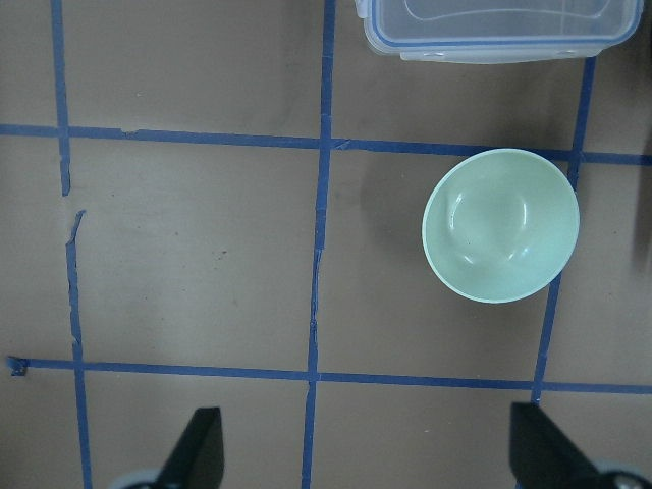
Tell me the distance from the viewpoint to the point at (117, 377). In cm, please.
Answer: 50.5 cm
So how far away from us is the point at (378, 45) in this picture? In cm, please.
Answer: 36.3 cm
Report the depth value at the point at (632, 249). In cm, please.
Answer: 47.3 cm
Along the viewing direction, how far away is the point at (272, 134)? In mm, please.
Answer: 447 mm
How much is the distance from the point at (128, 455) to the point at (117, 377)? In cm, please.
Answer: 9.7 cm
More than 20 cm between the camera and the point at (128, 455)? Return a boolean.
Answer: True
